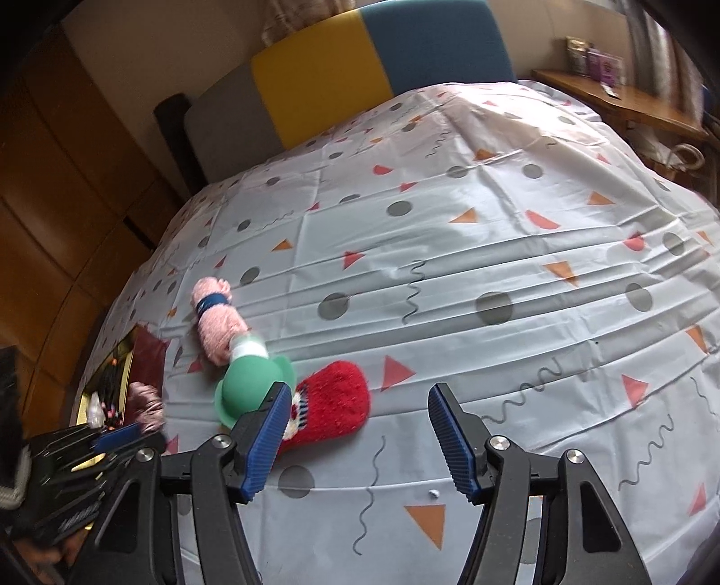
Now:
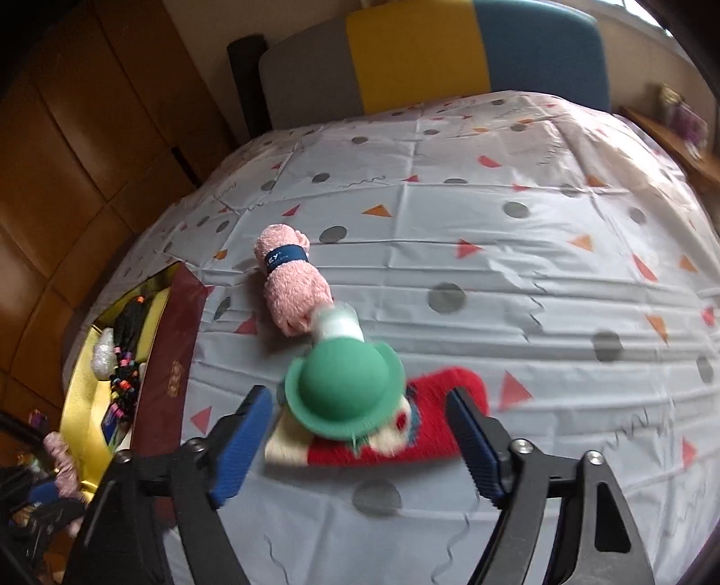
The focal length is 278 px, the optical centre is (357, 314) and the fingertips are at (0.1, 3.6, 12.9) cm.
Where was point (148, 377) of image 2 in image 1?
[126, 422]
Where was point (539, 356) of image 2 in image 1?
[419, 335]
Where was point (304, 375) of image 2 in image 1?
[224, 392]
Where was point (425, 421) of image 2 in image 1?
[312, 410]
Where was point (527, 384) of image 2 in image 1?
[408, 363]
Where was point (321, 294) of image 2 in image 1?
[234, 328]
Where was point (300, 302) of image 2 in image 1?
[220, 337]
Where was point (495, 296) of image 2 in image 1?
[375, 293]
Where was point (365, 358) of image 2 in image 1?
[262, 370]
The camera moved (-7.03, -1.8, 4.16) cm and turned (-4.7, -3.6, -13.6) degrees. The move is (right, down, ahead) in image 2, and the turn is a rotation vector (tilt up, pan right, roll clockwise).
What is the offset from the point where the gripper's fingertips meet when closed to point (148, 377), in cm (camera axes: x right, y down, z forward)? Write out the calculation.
Match in image 1: (126, 422)
Lens distortion: too large to triangulate
Estimated depth ≈ 17.7 cm
Right of the camera ≈ -17.3 cm
Down from the camera ≈ 5.2 cm
From the fingertips = (right, down, depth) - fingertips = (-17.3, 5.2, 17.7) - (0.1, 3.6, 12.9) = (-17.4, 1.6, 4.8) cm
If I closed now, would that point be between the fingertips? no
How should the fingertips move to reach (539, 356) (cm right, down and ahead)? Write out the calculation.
Match in image 1: (419, 335)
Lens distortion: too large to triangulate
Estimated depth ≈ 16.0 cm
Right of the camera ≈ 12.5 cm
Down from the camera ≈ 2.9 cm
From the fingertips = (right, down, depth) - fingertips = (12.5, 2.9, 16.0) - (0.1, 3.6, 12.9) = (12.4, -0.7, 3.1) cm
If I closed now, would that point be between the fingertips? no
